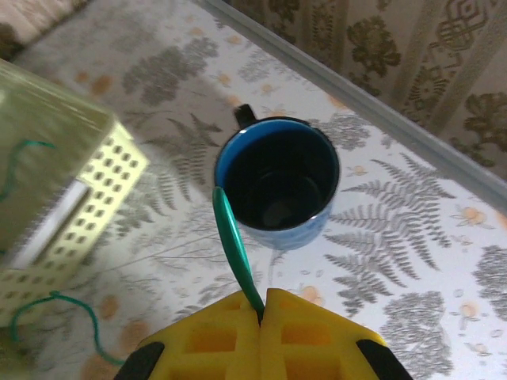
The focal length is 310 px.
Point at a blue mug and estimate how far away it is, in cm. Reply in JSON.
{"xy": [277, 169], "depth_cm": 29.3}
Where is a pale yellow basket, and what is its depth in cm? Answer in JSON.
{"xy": [96, 152], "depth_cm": 25.2}
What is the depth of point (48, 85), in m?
0.292
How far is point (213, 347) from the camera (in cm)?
7.2
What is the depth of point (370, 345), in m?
0.061
